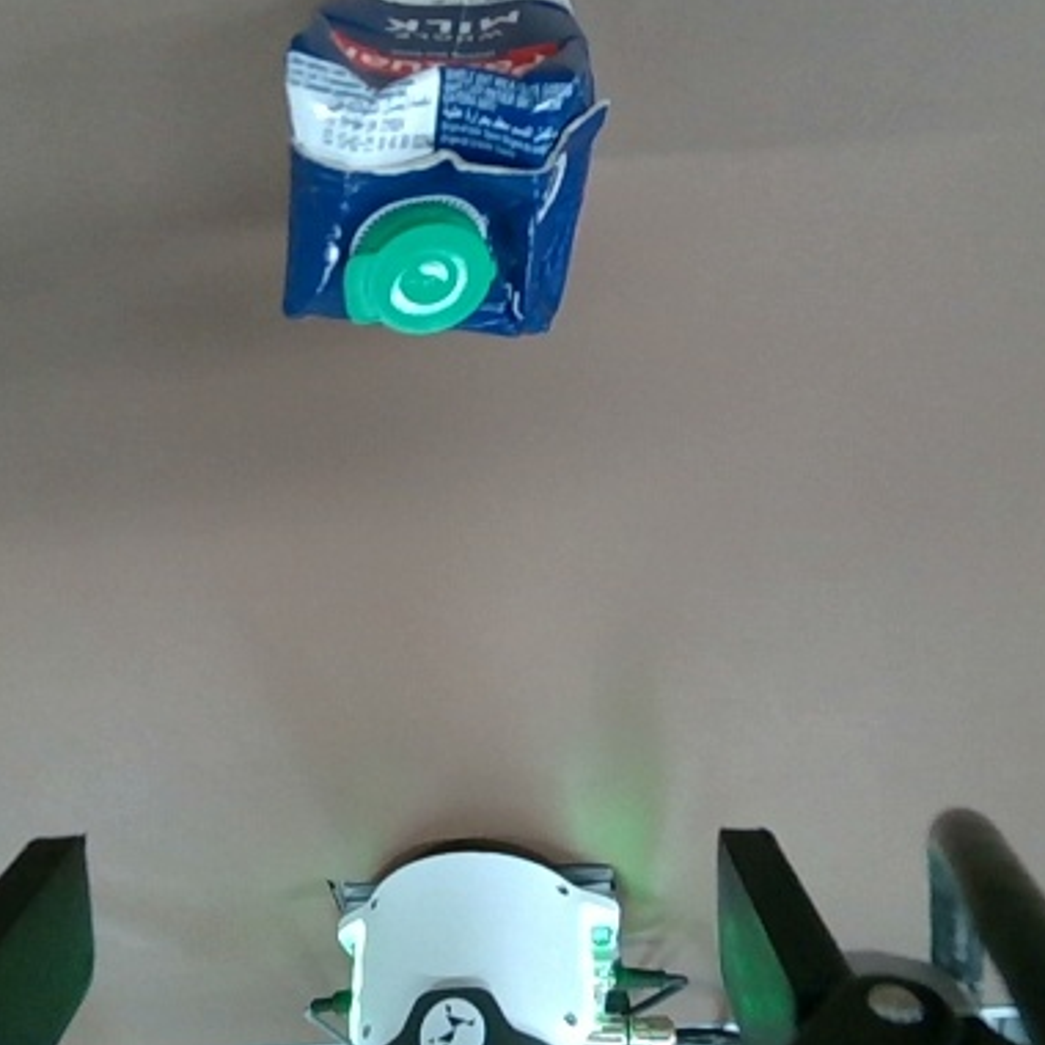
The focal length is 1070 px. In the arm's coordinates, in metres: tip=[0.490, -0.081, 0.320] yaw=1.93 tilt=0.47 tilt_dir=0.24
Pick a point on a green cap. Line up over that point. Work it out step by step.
Green cap: at (422, 265)
Going straight down, the gripper lands at: (485, 171)
Error right in the picture ≈ -0.007 m
Error up in the picture ≈ 0.042 m, ignoring height (the point only appears below the landing spot because of the viewpoint)
Picture right, in the arm's axes = (cos(yaw), sin(yaw)) = (cos(1.93), sin(1.93)) = (-0.352, 0.936)
Picture up, in the arm's axes = (-sin(yaw), cos(yaw)) = (-0.936, -0.352)
Move = error right × picture right + error up × picture up = -0.007 × (-0.352, 0.936) + 0.042 × (-0.936, -0.352) = (-0.037, -0.021) m
Target = tip + move = (0.490, -0.081) + (-0.037, -0.021) = (0.453, -0.102) m
Distance to move = √((-0.037)² + (-0.021)²) = 0.043 m
Already lined up (within 0.02 m)? 0.043 ≥ 0.02, so no
